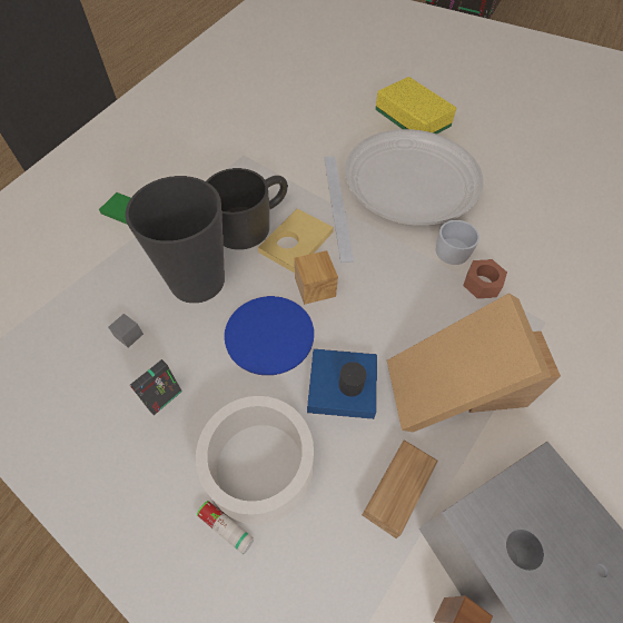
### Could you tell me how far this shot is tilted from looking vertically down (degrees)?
Approximately 33 deg.

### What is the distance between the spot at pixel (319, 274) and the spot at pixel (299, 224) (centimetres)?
Approximately 10.3 cm.

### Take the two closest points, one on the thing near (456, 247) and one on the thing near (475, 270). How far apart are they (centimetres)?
Approximately 1.0 cm.

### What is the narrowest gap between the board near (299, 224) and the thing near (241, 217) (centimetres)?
Approximately 0.6 cm.

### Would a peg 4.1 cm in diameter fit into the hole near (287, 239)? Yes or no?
No.

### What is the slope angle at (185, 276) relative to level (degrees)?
Approximately 83 deg.

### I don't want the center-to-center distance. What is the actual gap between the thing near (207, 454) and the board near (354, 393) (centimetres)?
Approximately 1.8 cm.

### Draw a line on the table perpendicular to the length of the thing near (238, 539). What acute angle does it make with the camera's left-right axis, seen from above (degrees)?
Approximately 56 deg.

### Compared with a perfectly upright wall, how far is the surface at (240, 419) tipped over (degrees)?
Approximately 0 deg.

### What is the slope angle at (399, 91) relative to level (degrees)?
Approximately 0 deg.

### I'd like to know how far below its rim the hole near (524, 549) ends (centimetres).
Approximately 4.6 cm.

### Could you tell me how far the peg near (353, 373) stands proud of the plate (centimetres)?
Approximately 2.5 cm.

